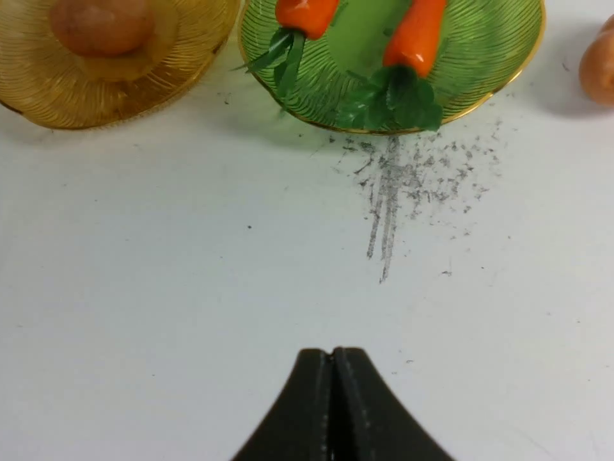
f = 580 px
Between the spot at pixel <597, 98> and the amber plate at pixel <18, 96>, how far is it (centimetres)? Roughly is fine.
About 49 centimetres.
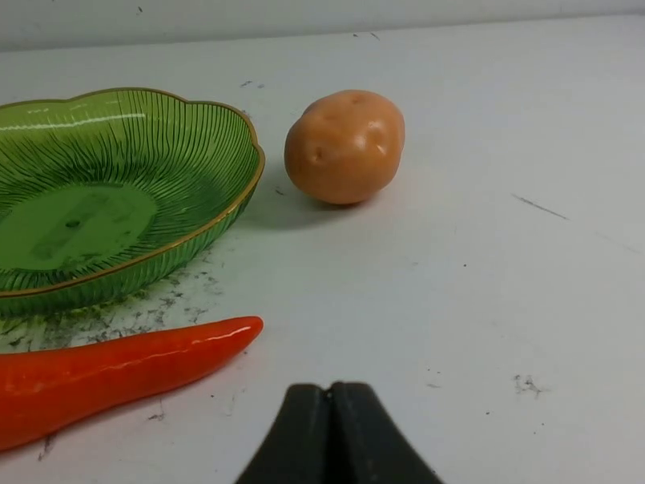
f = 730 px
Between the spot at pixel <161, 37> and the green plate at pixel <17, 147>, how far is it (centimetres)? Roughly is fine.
About 28 centimetres.
